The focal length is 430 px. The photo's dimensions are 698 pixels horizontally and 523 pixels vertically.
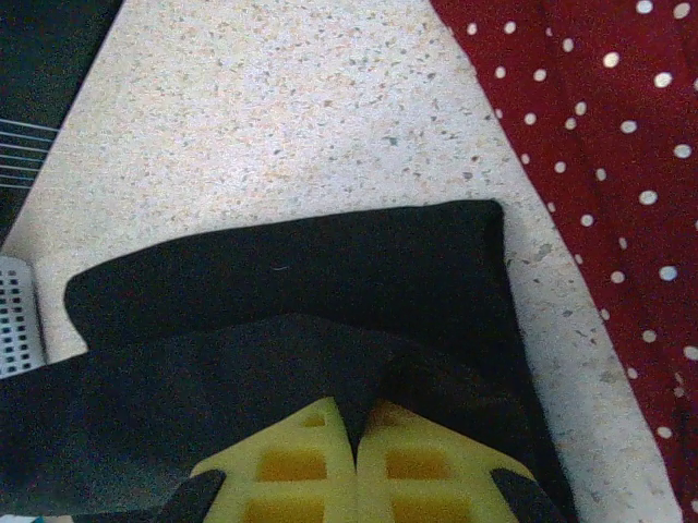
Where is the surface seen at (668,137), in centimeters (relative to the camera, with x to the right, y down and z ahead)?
(7.2, -2.9, 9.6)

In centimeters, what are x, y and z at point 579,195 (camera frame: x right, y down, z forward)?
(6.4, -2.0, 11.8)

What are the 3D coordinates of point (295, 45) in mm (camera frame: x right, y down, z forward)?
(-27, -107, 206)

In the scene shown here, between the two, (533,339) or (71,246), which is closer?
(533,339)

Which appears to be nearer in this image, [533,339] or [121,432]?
[533,339]

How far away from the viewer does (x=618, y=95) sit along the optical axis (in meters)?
0.101

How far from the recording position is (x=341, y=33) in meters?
0.188

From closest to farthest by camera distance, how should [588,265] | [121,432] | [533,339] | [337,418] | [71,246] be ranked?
1. [337,418]
2. [588,265]
3. [533,339]
4. [121,432]
5. [71,246]

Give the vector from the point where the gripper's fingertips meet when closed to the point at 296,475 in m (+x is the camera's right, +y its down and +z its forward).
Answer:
(-0.011, 0.001, -0.022)

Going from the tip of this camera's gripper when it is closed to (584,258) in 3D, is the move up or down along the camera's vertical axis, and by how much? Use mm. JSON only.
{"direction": "up", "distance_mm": 37}

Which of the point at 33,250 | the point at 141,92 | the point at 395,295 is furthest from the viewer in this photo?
the point at 33,250

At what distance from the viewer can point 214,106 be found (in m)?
0.251

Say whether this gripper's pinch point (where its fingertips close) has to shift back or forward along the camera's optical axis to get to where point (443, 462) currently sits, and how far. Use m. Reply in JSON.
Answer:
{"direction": "back", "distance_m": 0.024}

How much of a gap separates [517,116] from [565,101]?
15 mm

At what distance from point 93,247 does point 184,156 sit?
0.561 ft

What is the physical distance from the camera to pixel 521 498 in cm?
5.6

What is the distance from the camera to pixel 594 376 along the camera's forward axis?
136 mm

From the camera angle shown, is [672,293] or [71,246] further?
[71,246]

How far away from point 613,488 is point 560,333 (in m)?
0.051

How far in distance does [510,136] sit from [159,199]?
9.72 inches

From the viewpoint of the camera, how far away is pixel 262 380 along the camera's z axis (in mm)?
180

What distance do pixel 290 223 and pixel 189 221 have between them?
10.0 centimetres

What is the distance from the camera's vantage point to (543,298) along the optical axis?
0.144 meters

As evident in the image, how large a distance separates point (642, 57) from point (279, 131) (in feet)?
0.524

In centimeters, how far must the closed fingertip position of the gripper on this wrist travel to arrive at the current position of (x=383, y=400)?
0.9

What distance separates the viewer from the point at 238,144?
239 millimetres

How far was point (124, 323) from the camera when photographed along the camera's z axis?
31.7 cm
